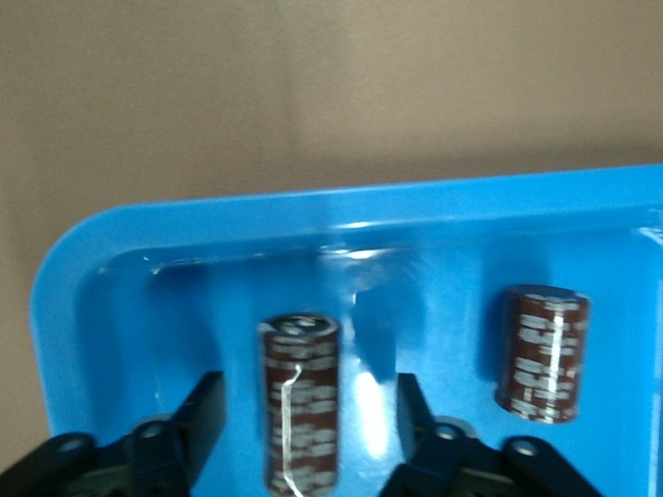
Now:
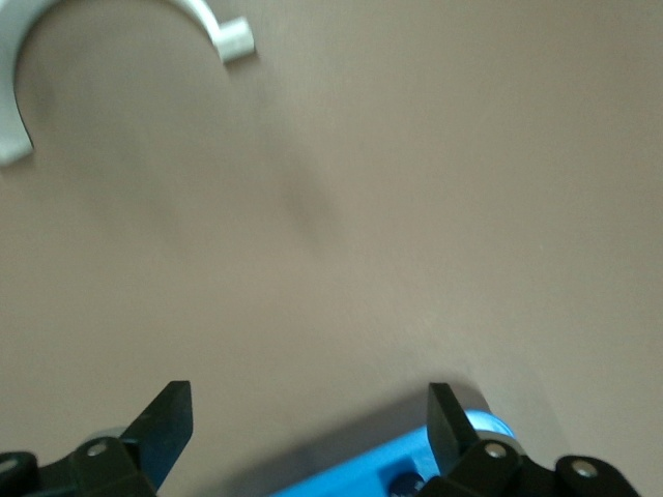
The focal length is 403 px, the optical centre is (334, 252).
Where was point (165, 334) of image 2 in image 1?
out of view
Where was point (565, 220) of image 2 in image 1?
out of view
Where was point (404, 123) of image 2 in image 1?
out of view
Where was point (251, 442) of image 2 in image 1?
[281, 111]
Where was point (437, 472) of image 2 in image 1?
on the gripper
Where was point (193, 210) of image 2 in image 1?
out of view
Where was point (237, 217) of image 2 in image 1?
out of view
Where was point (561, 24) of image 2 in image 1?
out of view
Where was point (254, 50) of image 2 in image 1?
out of view
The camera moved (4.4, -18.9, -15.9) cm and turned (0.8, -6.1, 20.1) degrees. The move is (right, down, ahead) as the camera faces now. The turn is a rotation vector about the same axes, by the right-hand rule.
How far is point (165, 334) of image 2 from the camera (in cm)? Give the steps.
Match in image 1: out of view, so can't triangulate
Depth by eye ≈ 29.8 cm
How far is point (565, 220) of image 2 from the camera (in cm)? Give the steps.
Match in image 1: out of view, so can't triangulate
Depth by eye ≈ 30.0 cm
